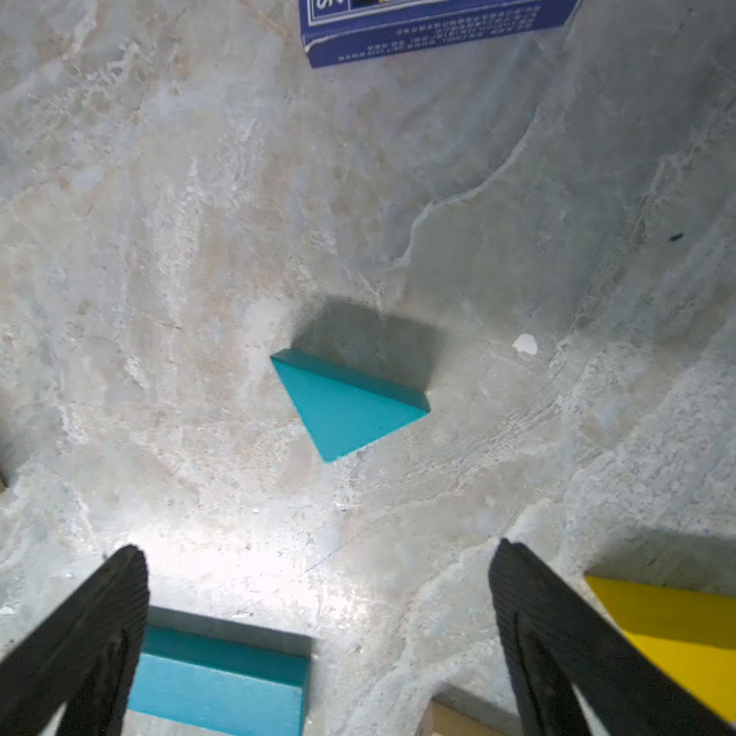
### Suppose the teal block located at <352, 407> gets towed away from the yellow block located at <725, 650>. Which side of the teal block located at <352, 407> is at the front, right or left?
left

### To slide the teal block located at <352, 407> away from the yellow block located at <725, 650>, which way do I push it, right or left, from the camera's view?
left

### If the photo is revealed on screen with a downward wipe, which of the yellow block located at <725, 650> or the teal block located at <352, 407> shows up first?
the teal block

